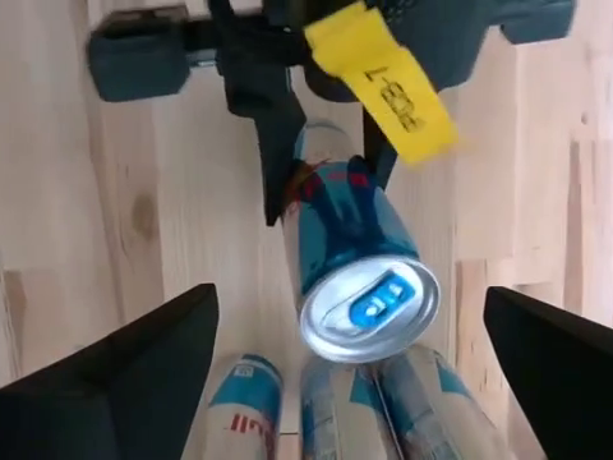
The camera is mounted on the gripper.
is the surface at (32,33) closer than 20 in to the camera Yes.
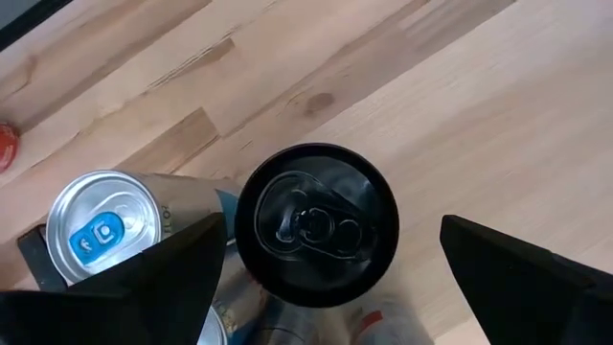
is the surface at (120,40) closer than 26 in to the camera Yes.
